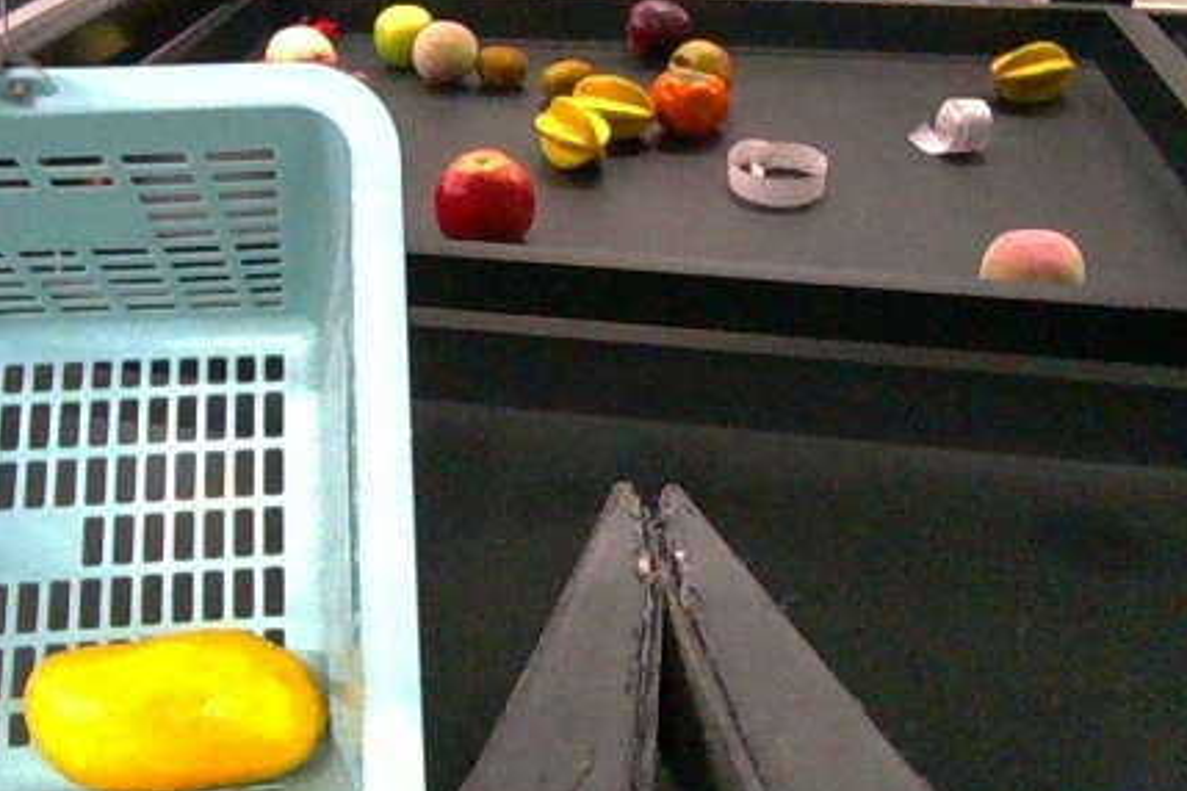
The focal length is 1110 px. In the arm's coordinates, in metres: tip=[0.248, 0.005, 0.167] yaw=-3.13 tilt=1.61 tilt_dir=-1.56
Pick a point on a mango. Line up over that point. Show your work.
Mango: at (175, 709)
Spot straight below the gripper: below the image
Gap right in the image ~ -0.160 m
Gap up in the image ~ 0.228 m
Image right, in the arm's axes = (cos(yaw), sin(yaw)) = (cos(-3.13), sin(-3.13)) = (-1.000, -0.012)
Image up, in the arm's axes = (-sin(yaw), cos(yaw)) = (0.012, -1.000)
Move = gap right * image right + gap up * image up = -0.160 * (-1.000, -0.012) + 0.228 * (0.012, -1.000) = (0.163, -0.226) m
Target = tip + move = (0.248, 0.005) + (0.163, -0.226) = (0.411, -0.221) m
Length of the move = sqrt(0.163**2 + (-0.226)**2) = 0.279 m
Already lined up (within 0.02 m)? 0.279 >= 0.02, so no
